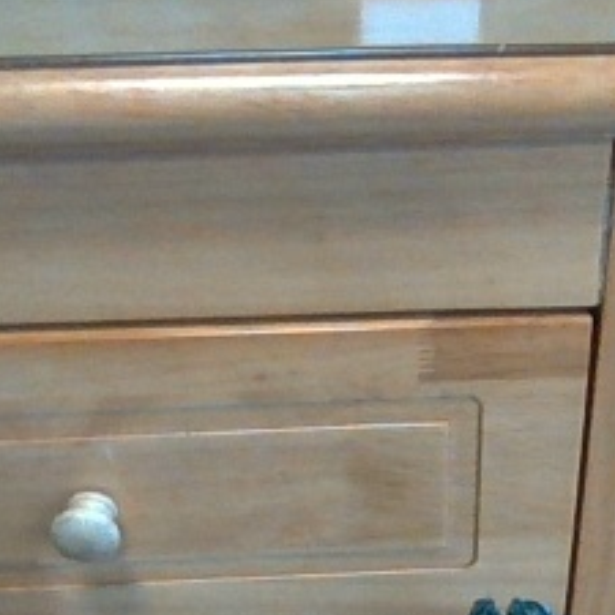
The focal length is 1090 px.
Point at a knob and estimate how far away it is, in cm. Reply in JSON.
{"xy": [83, 534], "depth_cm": 39.0}
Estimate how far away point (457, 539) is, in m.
0.43
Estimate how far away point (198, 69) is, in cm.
32.5
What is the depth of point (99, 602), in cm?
43.8
